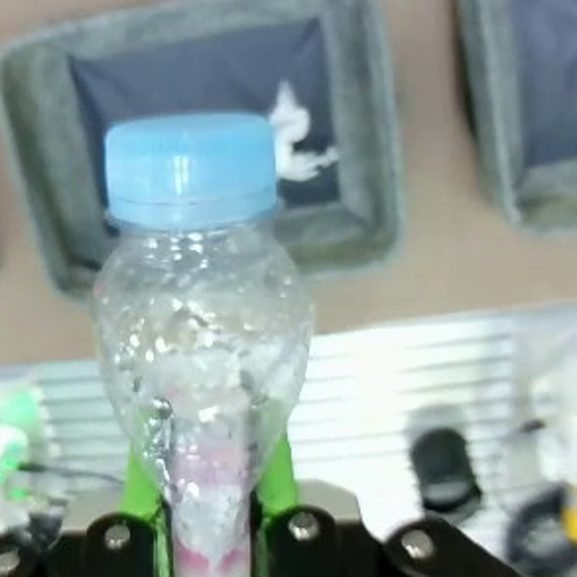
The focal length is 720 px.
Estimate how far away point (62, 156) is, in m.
0.597
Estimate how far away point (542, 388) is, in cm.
78.1
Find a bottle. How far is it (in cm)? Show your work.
Location: (203, 314)
Edges: (121, 418), (298, 390)
Apparent size = √((298 − 121)² + (418 − 390)²) = 179 px
True size ≈ 3.0 cm
Distance from the camera = focal length × true size ÷ apparent size = 720 × 3.0 ÷ 179 = 12.1 cm
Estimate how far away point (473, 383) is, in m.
0.822
